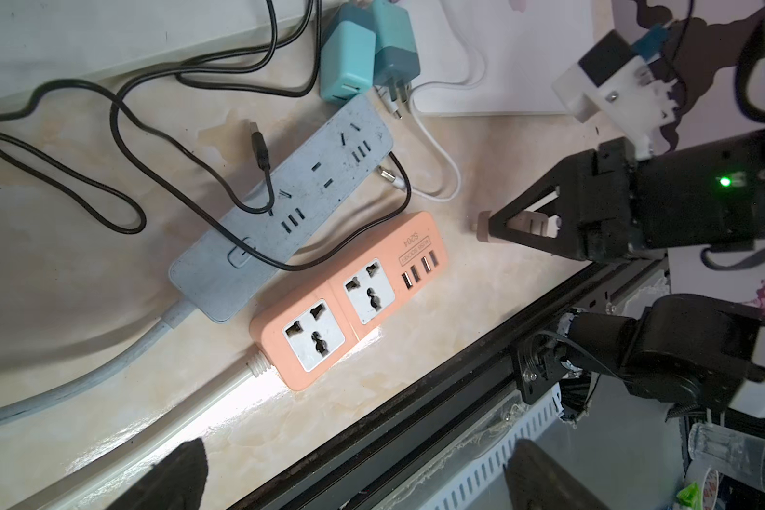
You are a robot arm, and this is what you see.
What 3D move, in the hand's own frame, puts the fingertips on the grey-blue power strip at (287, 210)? left: 4.1 cm; up: 3.2 cm; forward: 13.7 cm
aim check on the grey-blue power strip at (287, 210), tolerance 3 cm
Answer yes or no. no
